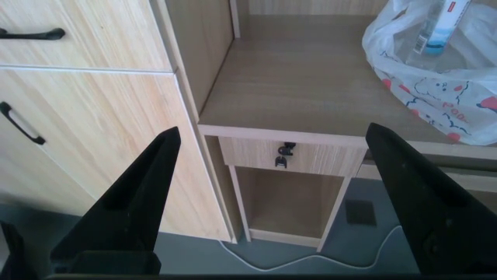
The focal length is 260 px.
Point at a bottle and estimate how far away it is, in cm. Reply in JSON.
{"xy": [430, 37], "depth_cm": 46.8}
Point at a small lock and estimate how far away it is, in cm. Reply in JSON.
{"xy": [280, 162], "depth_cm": 50.5}
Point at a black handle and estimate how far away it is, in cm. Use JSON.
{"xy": [40, 139], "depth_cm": 58.2}
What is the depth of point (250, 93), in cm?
51.5
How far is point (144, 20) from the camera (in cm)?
33.1
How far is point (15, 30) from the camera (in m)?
0.376
